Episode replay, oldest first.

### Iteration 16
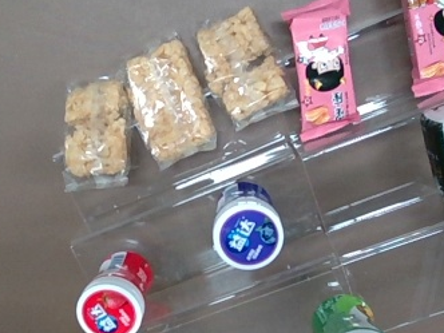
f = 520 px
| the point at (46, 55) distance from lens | 0.538m |
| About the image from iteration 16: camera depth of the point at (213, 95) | 0.515m |

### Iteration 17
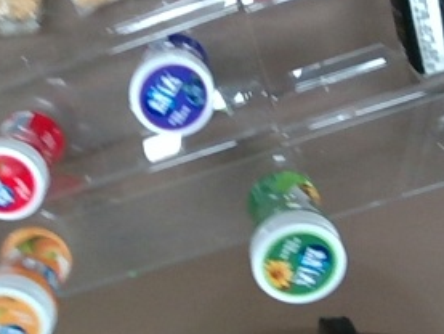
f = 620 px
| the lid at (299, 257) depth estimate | 0.373m |
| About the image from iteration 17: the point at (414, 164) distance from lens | 0.600m |

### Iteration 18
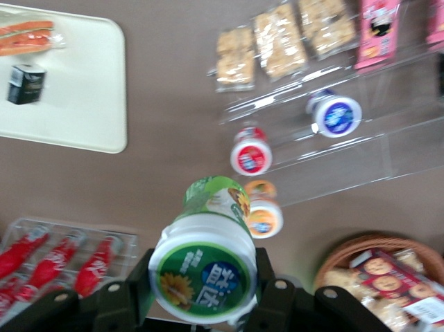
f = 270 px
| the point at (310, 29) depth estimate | 0.432m |
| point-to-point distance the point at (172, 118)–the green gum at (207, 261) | 0.460m |

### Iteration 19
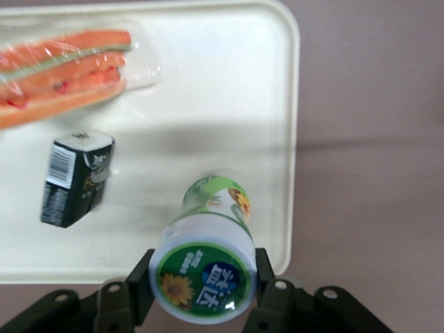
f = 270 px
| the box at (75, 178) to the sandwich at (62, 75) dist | 0.077m |

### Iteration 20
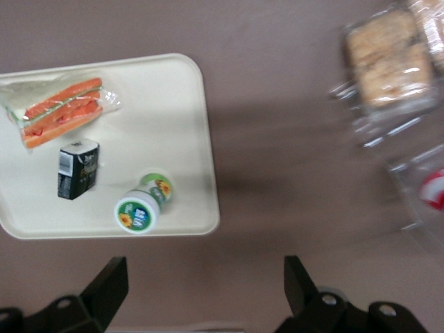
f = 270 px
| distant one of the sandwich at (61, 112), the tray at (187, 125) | The tray |
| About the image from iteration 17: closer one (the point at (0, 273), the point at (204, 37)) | The point at (0, 273) |
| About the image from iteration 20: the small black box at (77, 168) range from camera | 0.354m |
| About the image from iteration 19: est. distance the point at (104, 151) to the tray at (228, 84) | 0.124m |
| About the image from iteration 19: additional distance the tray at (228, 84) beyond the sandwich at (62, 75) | 0.059m |
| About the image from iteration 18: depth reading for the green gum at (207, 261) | 0.126m |
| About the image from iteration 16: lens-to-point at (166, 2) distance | 0.527m |
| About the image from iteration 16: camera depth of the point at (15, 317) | 0.591m |
